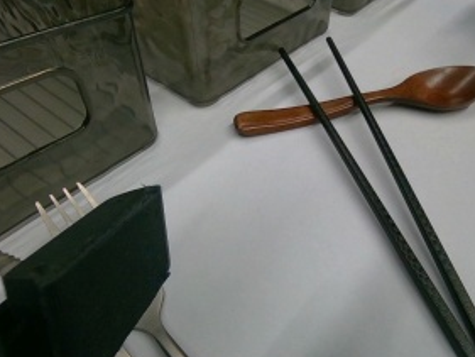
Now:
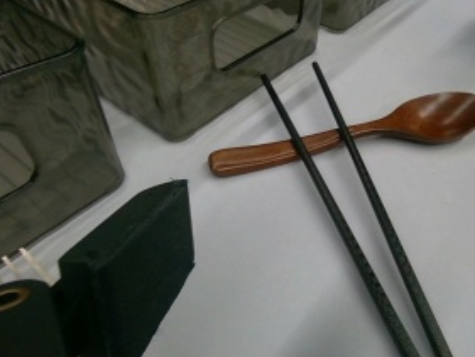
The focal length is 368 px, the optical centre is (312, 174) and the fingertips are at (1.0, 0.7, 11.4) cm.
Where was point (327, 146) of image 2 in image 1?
[342, 110]
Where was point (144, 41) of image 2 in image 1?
[180, 7]
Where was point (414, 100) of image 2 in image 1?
[422, 73]
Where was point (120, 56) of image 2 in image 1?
[156, 25]
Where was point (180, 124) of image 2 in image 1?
[206, 90]
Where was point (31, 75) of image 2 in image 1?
[85, 28]
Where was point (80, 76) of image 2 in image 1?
[127, 35]
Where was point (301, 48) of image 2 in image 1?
[315, 27]
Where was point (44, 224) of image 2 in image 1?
[88, 173]
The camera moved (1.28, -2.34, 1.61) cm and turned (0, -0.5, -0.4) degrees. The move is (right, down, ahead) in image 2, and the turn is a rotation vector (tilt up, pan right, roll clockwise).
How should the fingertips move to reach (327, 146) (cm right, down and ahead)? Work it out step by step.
Match in image 1: (342, 110)
Lens distortion: small
Without the rotation = (342, 110) rotated by (0, 0.5, 0.4) degrees = (346, 110)
Disparity in y = 110 - 146 = -36 px
Pixels from centre = 110 - 174 = -64 px
Depth = (focal length · move down - pixels from centre · move ahead) / disparity = (368 · (-2.34) - (-64) · 1.61) / (-36) = (-861.12 - (-103.04)) / (-36) = -758.08 / (-36) = 21.1 cm
Right of the camera = (x - centre x) · depth / focal length = (327 - 312) · 21.1 / 368 = 0.9 cm
Down from the camera = (y - centre y) · depth / focal length = (146 - 174) · 21.1 / 368 = -1.6 cm
Offset = (right, down, depth) - fingertips = (0.9, -1.6, 21.1) - (1.0, 0.7, 11.4) = (-0.1, -2.3, 9.7) cm
Between the fingers? no
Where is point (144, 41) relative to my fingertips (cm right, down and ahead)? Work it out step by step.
Match in image 1: (180, 7)
Lens distortion: small
Without the rotation = (180, 7) rotated by (0, 0.5, 0.4) degrees = (185, 7)
Disparity in x = 185 - 144 = 41 px
Pixels from centre = 185 - 312 = -127 px
Depth = (focal length · move right - pixels from centre · move ahead) / disparity = (368 · 1.28 - (-127) · 1.61) / 41 = (471.04 - (-204.47)) / 41 = 675.51 / 41 = 16.5 cm
Right of the camera = (x - centre x) · depth / focal length = (144 - 312) · 16.5 / 368 = -7.5 cm
Down from the camera = (y - centre y) · depth / focal length = (41 - 174) · 16.5 / 368 = -6.0 cm
Offset = (right, down, depth) - fingertips = (-7.5, -6.0, 16.5) - (1.0, 0.7, 11.4) = (-8.5, -6.7, 5.1) cm
Between the fingers? no
